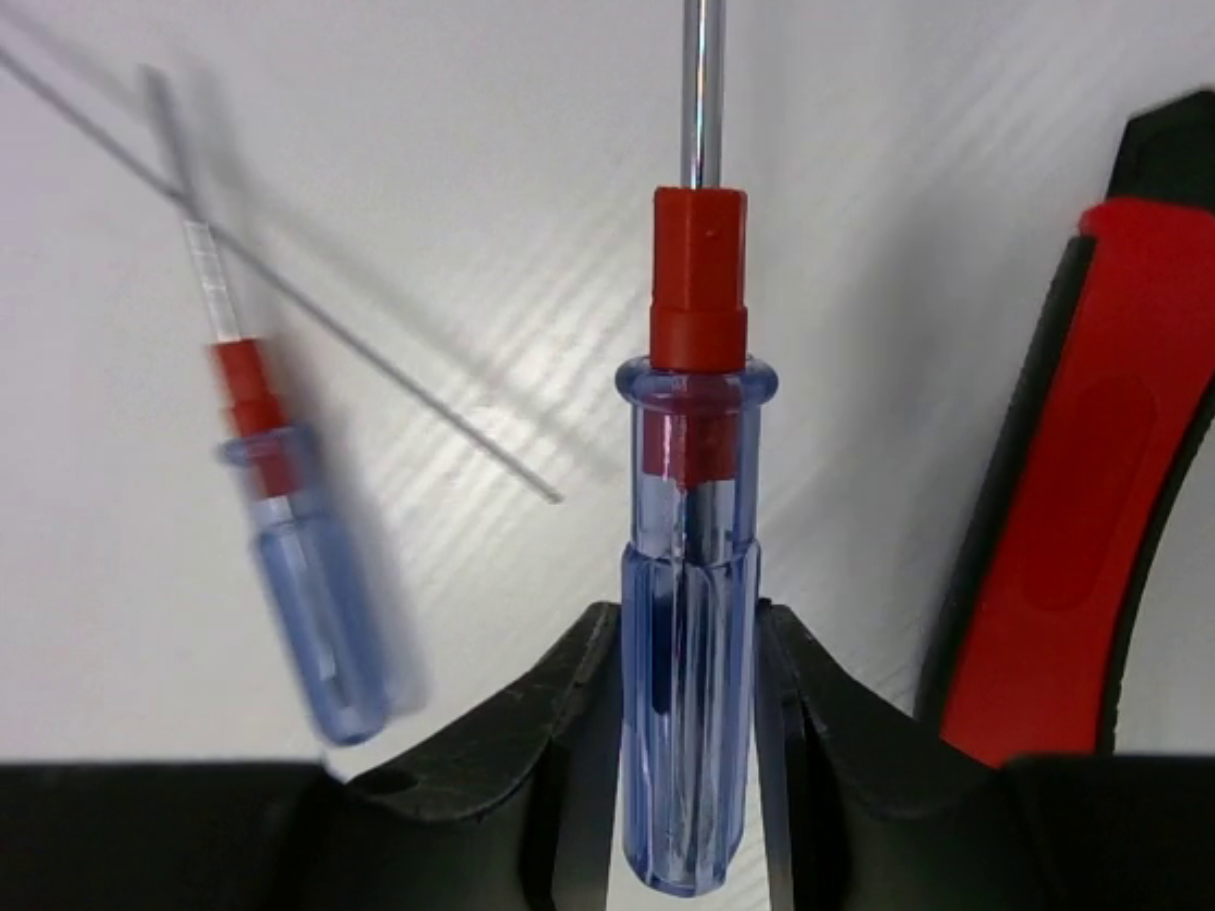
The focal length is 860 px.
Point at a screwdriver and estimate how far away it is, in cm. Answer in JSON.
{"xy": [301, 544], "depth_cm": 20.4}
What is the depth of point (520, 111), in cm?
17.4
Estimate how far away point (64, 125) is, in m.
0.20
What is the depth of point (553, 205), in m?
0.18
